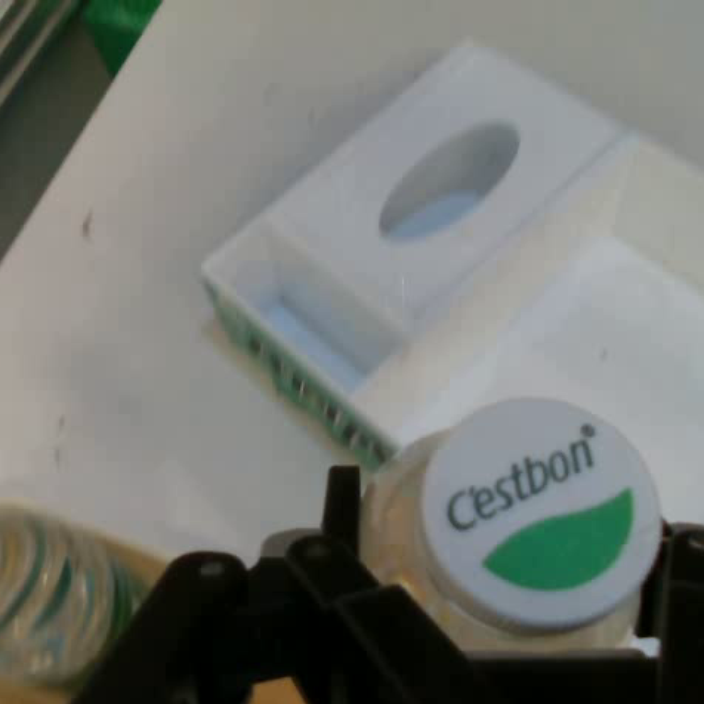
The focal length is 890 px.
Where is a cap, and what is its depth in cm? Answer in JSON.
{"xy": [542, 524], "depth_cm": 13.5}
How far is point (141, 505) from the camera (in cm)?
47.1
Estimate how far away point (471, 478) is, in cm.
13.9
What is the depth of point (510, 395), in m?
0.467
